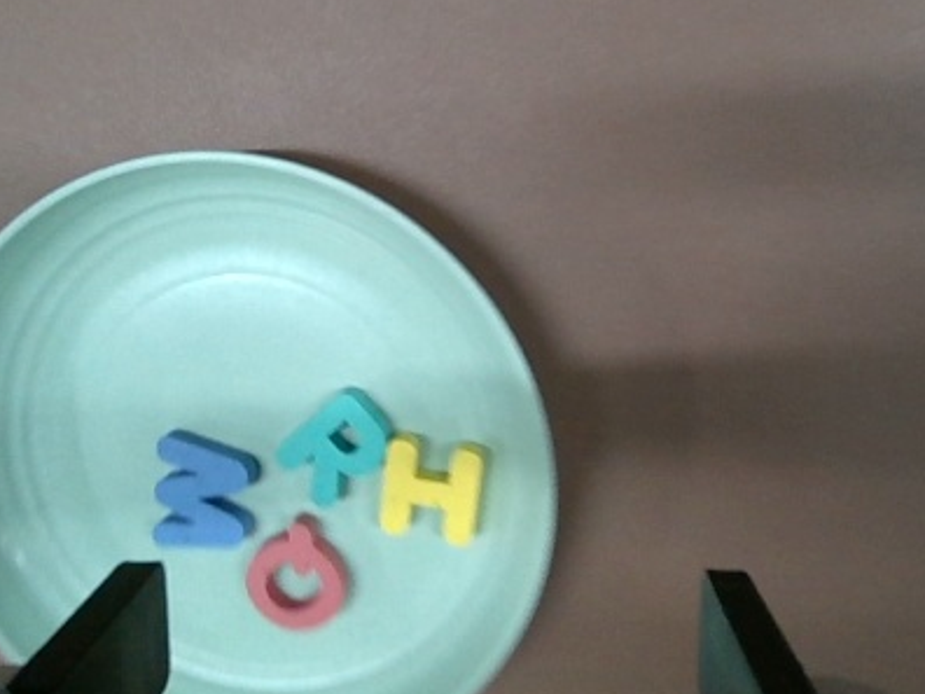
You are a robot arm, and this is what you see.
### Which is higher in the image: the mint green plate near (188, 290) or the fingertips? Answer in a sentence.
The mint green plate near (188, 290) is higher in the image.

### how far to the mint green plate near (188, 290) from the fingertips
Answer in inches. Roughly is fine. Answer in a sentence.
Measured at the fingertips, my distance to the mint green plate near (188, 290) is 6 in.

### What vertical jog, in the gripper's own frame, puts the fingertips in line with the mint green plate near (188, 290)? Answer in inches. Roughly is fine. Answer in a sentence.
In the tool frame, the vertical correction needed to align with the mint green plate near (188, 290) is 2 in up.

